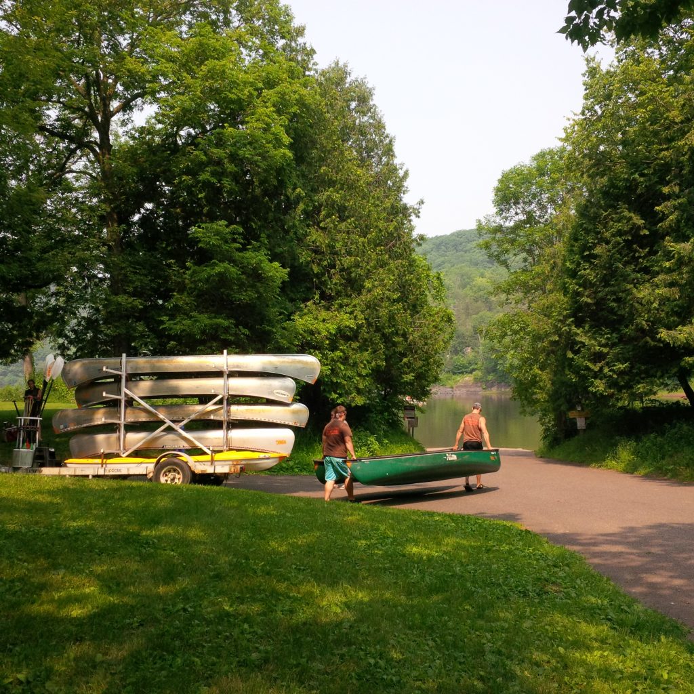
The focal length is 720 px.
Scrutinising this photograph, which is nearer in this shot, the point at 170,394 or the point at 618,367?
the point at 170,394

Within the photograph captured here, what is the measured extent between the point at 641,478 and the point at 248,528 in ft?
44.3

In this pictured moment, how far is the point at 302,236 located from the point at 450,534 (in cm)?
2093

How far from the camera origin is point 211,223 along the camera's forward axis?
22453mm

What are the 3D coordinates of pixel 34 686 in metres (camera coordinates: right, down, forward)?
(-1.79, 1.94, 4.12)

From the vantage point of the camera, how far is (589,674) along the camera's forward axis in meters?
4.82

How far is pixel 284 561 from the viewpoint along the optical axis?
7184mm

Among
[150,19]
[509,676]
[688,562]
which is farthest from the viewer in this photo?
[150,19]

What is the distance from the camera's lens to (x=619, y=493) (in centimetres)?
1503

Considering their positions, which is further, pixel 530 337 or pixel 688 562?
pixel 530 337

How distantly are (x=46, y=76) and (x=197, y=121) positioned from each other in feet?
19.7

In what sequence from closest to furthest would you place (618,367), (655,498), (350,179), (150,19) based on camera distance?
1. (655,498)
2. (618,367)
3. (150,19)
4. (350,179)

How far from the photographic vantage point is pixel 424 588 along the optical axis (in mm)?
6574

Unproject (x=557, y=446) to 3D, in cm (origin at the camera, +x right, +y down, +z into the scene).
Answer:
(913, 434, 3122)

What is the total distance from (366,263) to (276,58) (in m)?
8.51

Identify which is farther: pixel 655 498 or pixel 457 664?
pixel 655 498

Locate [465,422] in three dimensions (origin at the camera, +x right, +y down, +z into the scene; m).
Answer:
(2.72, 1.74, 16.55)

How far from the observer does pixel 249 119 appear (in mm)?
22844

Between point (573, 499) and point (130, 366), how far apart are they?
9.92 meters

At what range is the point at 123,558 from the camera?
22.3 feet

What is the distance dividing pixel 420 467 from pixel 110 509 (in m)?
7.03

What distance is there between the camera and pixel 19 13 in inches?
695

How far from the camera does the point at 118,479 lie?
14.4 metres
